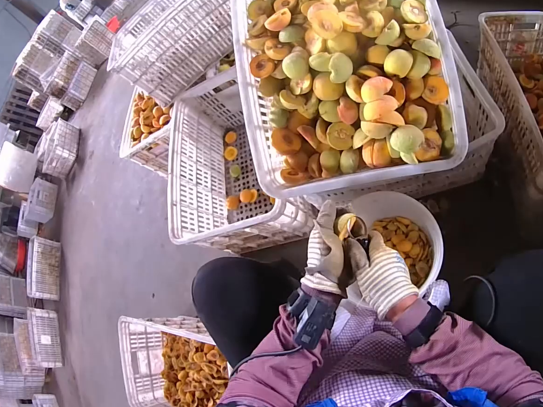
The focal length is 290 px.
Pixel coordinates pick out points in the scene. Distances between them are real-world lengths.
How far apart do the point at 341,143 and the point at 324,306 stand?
0.891 feet

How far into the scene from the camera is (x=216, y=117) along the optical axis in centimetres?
105.2

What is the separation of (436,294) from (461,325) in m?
0.179

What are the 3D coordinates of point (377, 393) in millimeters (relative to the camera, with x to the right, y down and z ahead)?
(132, 265, 309)

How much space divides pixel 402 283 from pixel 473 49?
997mm

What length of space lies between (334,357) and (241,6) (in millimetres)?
667

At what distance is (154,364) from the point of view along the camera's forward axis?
88.5 cm

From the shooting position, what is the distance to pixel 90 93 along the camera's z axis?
2.843 metres

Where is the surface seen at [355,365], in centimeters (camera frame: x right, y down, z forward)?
(11.7, 24.7, 37.0)

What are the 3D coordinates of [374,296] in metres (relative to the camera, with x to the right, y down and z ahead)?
(0.133, 0.125, 0.348)

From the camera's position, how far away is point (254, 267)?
48.7cm

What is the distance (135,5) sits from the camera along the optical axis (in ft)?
11.688

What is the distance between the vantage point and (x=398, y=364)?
365mm

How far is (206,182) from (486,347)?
92.0 centimetres

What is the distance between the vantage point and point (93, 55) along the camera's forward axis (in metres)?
3.076

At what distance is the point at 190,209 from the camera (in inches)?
34.24

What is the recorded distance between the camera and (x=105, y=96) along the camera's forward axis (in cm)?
220.0

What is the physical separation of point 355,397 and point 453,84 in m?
0.492
